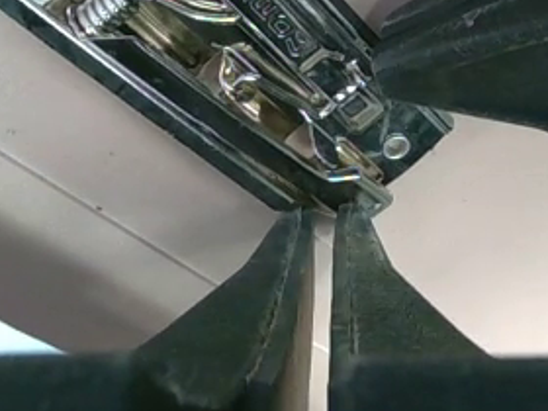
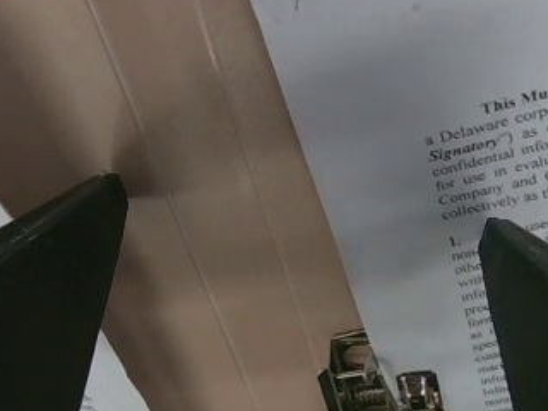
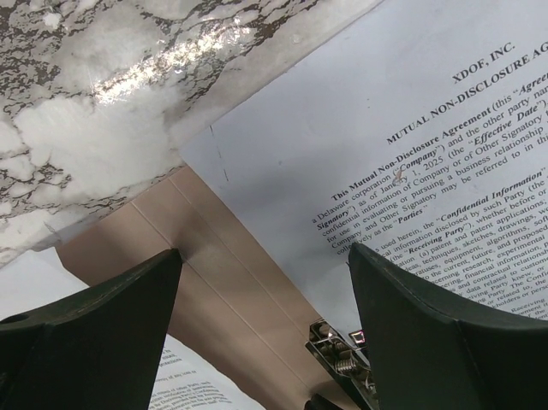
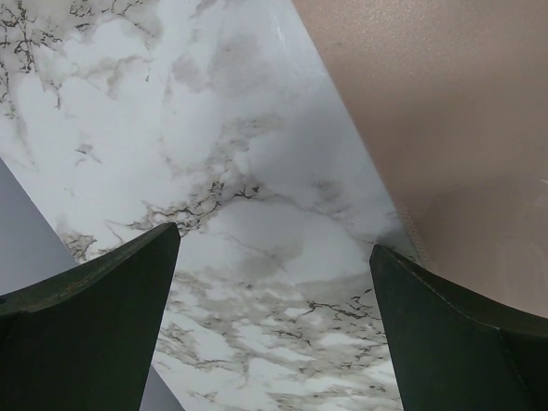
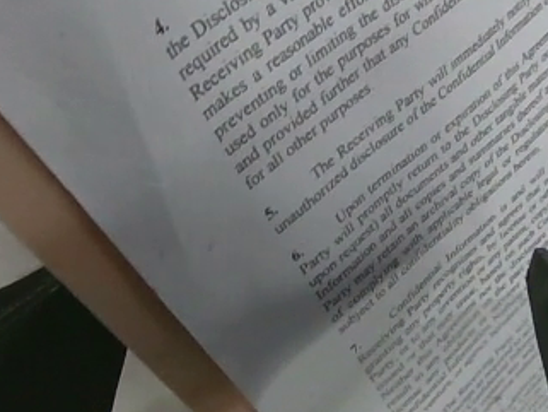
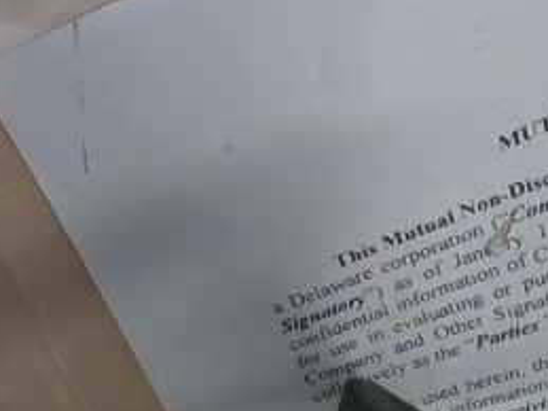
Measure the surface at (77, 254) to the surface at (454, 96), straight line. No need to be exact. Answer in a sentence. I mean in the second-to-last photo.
The distance separating the surface at (77, 254) and the surface at (454, 96) is roughly 0.09 meters.

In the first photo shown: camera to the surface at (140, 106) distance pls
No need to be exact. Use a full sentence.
The distance between the camera and the surface at (140, 106) comes out to 0.13 meters.

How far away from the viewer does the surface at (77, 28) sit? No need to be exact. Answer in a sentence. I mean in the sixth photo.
Relative to the camera, the surface at (77, 28) sits at a depth of 0.12 meters.

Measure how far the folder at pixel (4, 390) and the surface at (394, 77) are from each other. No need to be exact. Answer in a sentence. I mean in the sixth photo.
distance from the folder at pixel (4, 390) to the surface at (394, 77) is roughly 0.09 meters

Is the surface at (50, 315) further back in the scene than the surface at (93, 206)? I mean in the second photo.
no

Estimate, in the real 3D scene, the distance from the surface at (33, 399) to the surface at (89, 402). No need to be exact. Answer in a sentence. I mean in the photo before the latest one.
The distance separating the surface at (33, 399) and the surface at (89, 402) is roughly 0.02 meters.

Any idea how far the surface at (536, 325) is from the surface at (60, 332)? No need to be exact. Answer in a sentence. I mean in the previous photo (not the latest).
distance from the surface at (536, 325) to the surface at (60, 332) is roughly 0.09 meters

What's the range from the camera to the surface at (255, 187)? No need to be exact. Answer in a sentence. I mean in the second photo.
The camera sees the surface at (255, 187) at a depth of 0.15 meters.

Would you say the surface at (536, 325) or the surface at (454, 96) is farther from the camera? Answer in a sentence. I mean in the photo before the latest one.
Looking at the surface at (536, 325) and the surface at (454, 96), the one further back is the surface at (454, 96).

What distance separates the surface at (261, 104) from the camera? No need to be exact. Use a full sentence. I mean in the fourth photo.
The distance between the camera and the surface at (261, 104) comes out to 0.14 meters.

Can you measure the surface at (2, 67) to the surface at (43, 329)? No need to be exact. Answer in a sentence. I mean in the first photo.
In the real scene, the surface at (2, 67) and the surface at (43, 329) are separated by 0.06 meters, point to point.

